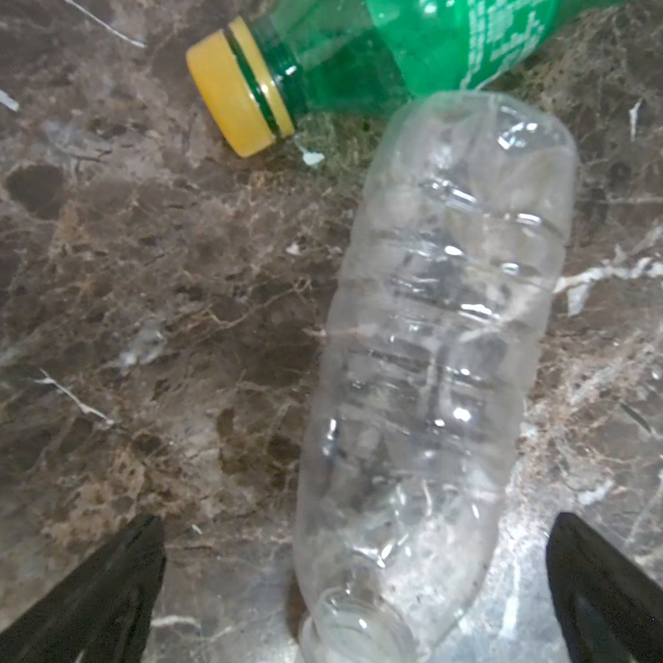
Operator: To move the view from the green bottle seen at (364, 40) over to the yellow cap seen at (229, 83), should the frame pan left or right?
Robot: left
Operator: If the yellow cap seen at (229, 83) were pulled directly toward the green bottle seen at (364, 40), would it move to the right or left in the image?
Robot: right
